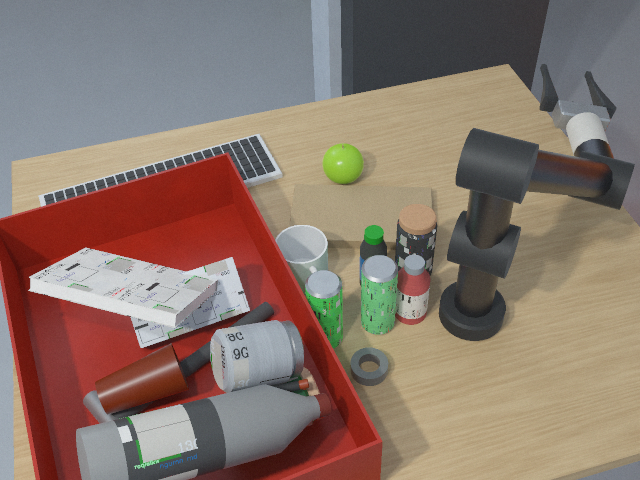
[request] If you stretched a string from the box @ <353, 210> straight to the bottle @ <197, 435>, how long would it be? Roughly is fine. Reply in plain English.
[reply] 23 inches
[request] Let me know the depth of the surface at <166, 322>. Roughly is fine. Reply in plain English.
[reply] It's 41 inches away.
[request] Report the point-to-point distance between the jar @ <256, 355> and the surface at <339, 230>. Roughly is fine. Reply in plain English.
[reply] Just about 16 inches.
